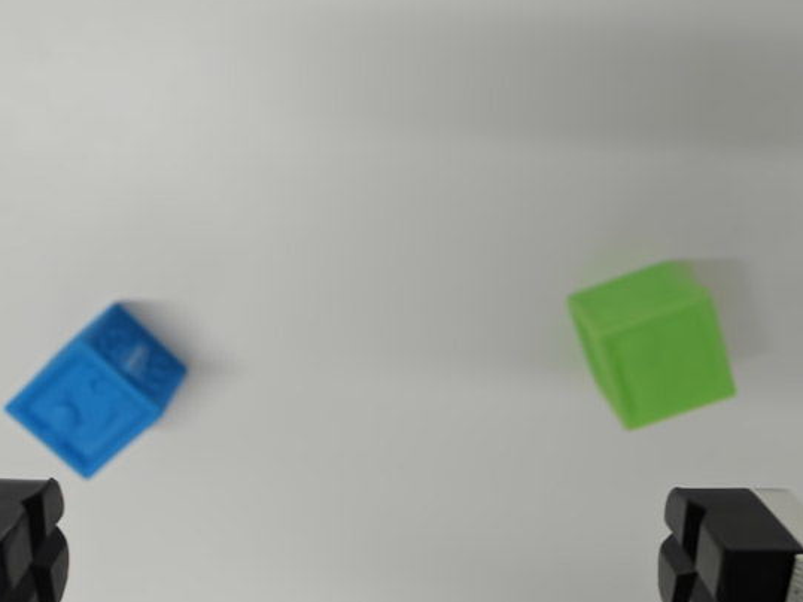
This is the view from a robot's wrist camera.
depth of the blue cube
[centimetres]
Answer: 36.3 cm
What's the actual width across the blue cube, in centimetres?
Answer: 7.4 cm
